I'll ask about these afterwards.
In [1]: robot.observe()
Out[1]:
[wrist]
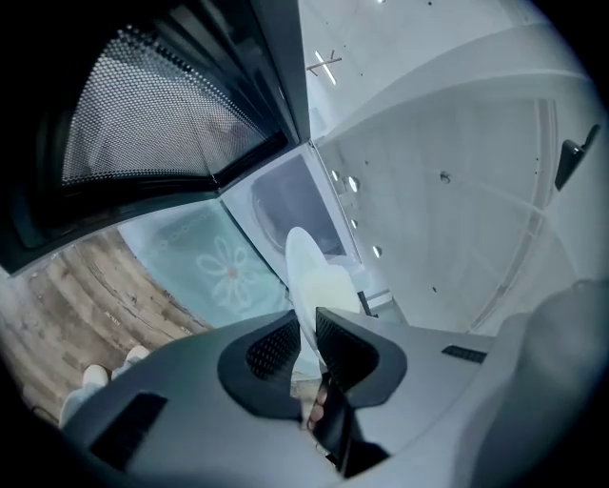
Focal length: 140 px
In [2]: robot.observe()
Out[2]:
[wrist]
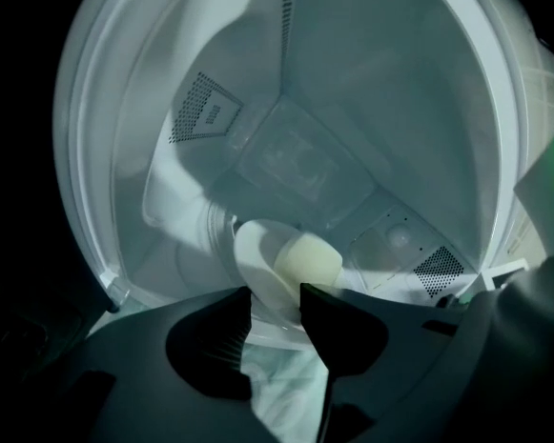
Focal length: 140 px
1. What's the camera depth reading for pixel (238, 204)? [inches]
~7.8 inches
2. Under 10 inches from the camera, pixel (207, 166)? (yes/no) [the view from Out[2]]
Yes
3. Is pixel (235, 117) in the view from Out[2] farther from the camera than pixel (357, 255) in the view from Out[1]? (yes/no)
No
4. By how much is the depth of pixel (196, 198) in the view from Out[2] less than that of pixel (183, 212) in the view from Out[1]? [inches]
2.3 inches
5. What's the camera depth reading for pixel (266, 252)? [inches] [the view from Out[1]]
~15.0 inches
